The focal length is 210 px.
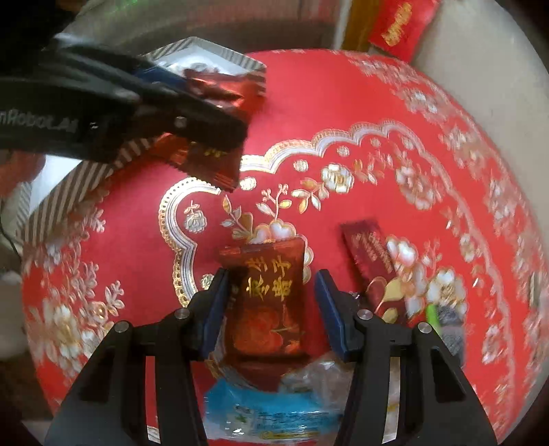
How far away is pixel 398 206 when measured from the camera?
0.153 meters

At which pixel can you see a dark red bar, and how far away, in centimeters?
[369, 254], 12.7 centimeters

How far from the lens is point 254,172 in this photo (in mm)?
160

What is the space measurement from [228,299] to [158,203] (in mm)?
95

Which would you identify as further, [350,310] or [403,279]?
[403,279]

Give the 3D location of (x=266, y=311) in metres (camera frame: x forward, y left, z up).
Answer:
(0.103, 0.003, -0.045)

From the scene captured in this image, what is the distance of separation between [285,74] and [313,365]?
30.5 cm

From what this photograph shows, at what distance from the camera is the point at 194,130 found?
0.251 ft

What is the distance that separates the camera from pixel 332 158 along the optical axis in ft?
0.553

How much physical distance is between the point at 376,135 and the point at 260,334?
20.9 cm

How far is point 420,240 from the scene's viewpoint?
0.142 m

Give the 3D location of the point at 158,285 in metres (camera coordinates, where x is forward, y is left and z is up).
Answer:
(0.123, 0.076, -0.041)

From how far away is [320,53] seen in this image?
277 millimetres

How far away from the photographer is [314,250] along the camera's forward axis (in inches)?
5.37

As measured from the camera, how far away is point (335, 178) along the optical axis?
16.0cm

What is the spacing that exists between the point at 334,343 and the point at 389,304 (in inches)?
2.47

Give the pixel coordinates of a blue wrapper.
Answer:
[275,408]

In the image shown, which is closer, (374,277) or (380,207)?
(374,277)

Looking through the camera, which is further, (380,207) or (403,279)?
(380,207)
